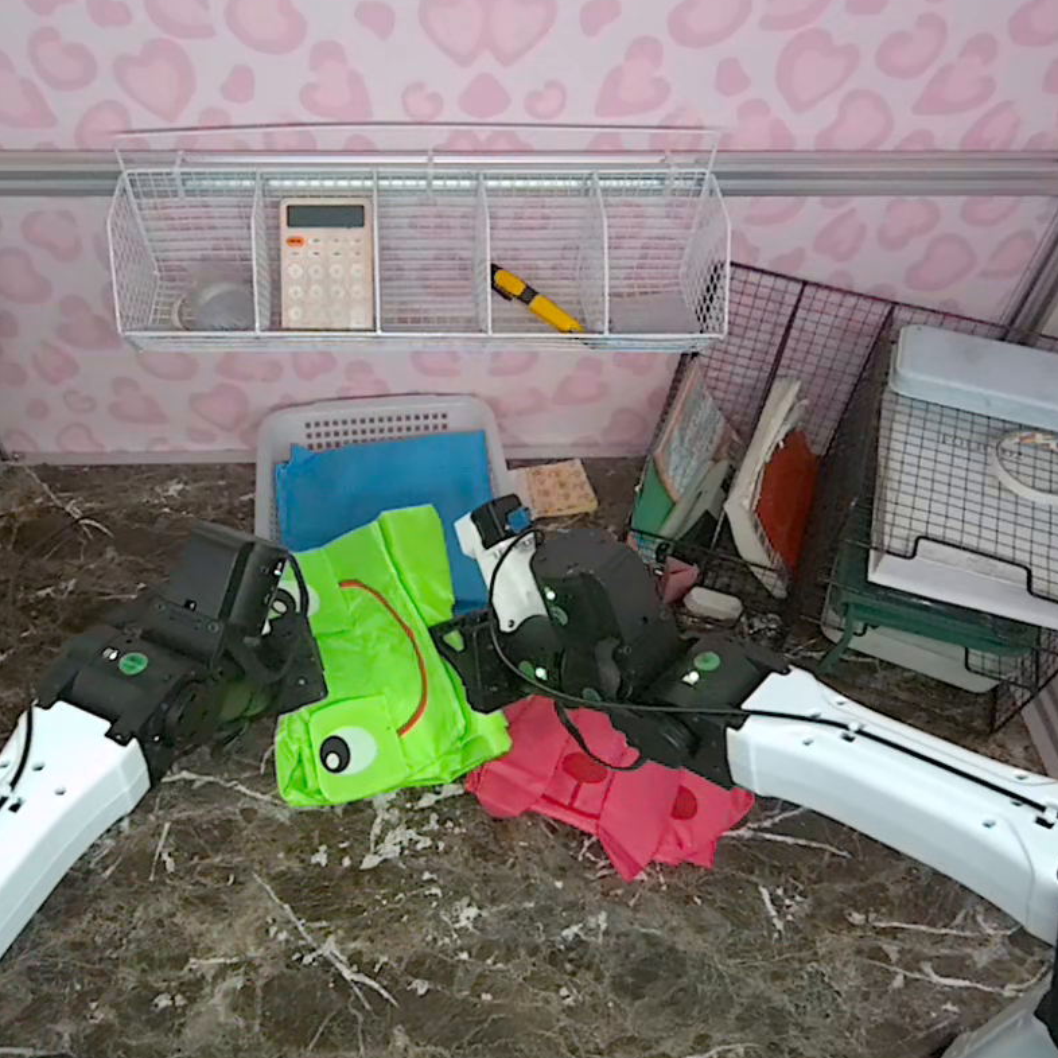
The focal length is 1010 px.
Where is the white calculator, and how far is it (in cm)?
(326, 273), 95.9 cm
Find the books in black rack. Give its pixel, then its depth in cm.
(773, 502), 107.6 cm
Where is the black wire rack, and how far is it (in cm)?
(942, 510), 89.8 cm
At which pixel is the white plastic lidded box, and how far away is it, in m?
(969, 496), 0.907 m
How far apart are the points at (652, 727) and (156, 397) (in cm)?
81.6
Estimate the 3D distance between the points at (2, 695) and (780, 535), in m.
0.833
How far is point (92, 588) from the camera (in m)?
1.116
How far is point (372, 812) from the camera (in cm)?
94.1
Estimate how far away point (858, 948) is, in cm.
85.9
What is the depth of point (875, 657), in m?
1.031
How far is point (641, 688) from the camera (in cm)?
62.2
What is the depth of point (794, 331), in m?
1.094
